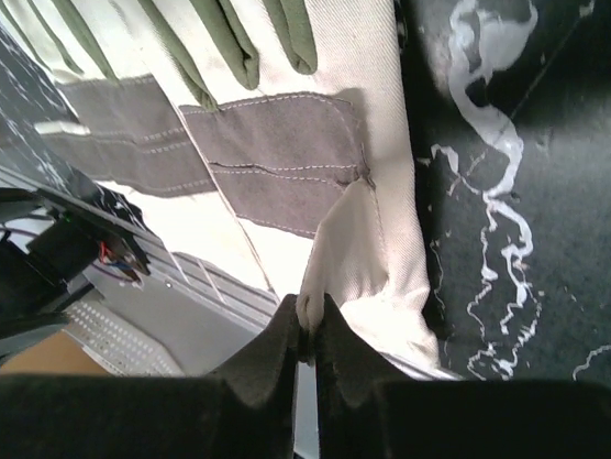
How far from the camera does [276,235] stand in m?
0.245

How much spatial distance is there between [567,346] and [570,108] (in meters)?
0.114

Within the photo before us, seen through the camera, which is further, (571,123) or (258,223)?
(258,223)

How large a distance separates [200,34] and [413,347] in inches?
7.33

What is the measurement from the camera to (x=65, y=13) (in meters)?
0.219

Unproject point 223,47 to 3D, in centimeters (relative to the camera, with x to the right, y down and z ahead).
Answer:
(-3.1, -6.9, 16.7)

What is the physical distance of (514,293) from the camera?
181 mm

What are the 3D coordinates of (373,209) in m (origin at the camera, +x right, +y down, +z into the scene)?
(0.027, -0.008, 0.170)

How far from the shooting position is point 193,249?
1.157 ft

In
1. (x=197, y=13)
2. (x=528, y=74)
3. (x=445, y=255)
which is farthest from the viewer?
(x=445, y=255)

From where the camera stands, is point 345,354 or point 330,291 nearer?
point 345,354

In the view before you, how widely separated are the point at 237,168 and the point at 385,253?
9.0 cm

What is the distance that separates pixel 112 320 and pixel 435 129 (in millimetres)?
933

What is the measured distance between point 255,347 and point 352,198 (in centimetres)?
8.0

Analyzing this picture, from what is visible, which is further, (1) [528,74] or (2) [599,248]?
(2) [599,248]

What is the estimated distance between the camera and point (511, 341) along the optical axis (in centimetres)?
20.4

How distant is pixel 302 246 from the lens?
23.6cm

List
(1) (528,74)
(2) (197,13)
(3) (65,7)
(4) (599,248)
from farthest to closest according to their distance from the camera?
(3) (65,7) > (2) (197,13) > (4) (599,248) > (1) (528,74)

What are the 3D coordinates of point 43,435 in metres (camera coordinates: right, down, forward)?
(-0.019, 0.015, 0.031)

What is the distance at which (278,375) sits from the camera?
0.076 meters

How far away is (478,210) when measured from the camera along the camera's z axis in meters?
0.163

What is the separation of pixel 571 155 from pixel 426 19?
0.196ft

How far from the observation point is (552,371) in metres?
0.201
